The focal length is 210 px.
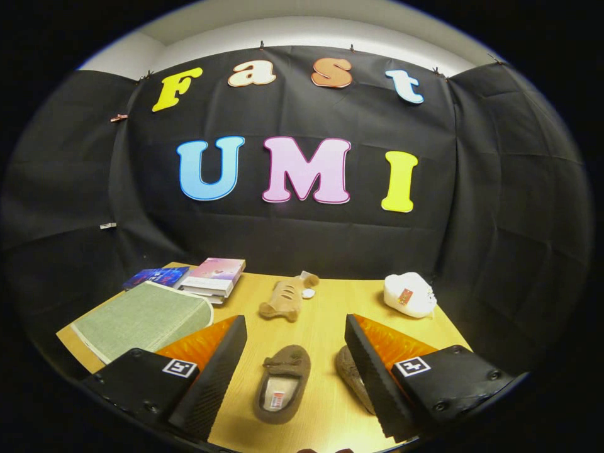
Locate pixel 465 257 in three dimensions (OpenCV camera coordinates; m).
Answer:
(0.785, 0.157, 0.754)

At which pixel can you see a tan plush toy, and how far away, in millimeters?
[283, 299], 549 millimeters

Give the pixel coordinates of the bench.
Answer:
(326,315)

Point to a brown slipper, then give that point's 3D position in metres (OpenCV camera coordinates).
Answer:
[282, 384], at (-0.034, 0.313, 0.253)

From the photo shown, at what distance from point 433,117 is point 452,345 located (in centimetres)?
109.0

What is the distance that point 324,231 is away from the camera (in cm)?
86.7

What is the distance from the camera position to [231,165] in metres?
0.808

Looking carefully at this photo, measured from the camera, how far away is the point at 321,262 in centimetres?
89.4

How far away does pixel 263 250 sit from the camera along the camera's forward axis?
89.2cm

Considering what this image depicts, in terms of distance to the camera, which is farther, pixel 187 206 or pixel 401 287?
pixel 187 206

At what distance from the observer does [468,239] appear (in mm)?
743

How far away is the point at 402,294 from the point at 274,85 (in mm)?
1072

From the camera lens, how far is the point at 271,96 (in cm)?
74.4

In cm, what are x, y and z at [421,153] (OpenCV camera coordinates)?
(55.2, -39.5, 78.4)

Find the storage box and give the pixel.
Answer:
(143, 318)

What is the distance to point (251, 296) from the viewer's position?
2.134 ft

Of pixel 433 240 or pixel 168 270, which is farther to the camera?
pixel 433 240

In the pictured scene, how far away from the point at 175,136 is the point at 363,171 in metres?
0.908

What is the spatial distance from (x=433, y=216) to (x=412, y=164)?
0.297 metres

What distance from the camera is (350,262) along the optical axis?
35.13 inches
